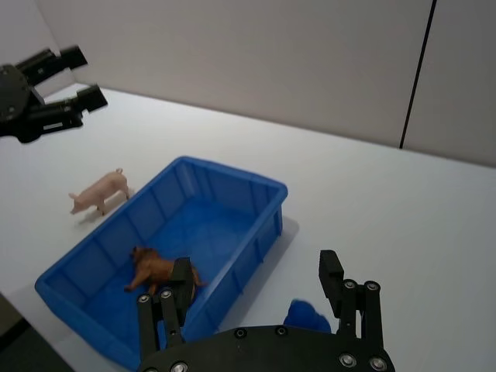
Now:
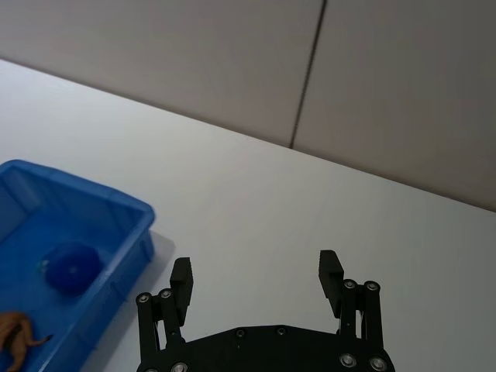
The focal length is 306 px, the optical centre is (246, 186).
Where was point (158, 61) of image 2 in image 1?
[278, 84]
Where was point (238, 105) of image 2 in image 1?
[348, 113]
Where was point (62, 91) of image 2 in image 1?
[201, 117]
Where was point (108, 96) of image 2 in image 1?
[235, 118]
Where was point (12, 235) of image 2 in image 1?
[177, 214]
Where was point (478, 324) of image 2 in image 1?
out of view
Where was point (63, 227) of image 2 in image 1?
[211, 209]
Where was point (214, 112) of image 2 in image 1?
[326, 123]
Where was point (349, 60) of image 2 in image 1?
[459, 56]
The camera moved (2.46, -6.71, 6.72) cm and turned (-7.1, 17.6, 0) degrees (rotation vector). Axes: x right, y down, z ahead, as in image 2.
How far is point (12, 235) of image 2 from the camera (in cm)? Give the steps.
Same point in image 1: (177, 214)
Lens distortion: small
With the camera's turn undone = (177, 214) rotated by (7.1, -17.6, 0) degrees = (68, 177)
Shift in y = 177 − 235 = -58 px
Pixels from centre = 177 − 186 = -9 px
Depth = (focal length × move down − pixels from centre × move ahead) ÷ shift = (306 × (-6.71) − (-9) × 6.72) ÷ (-58) = (-2053.26 − (-60.48)) ÷ (-58) = -1992.78 ÷ (-58) = 34.4 cm
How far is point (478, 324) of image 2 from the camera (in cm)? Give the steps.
Same point in image 1: out of view, so can't triangulate
Estimated depth ≈ 31.6 cm
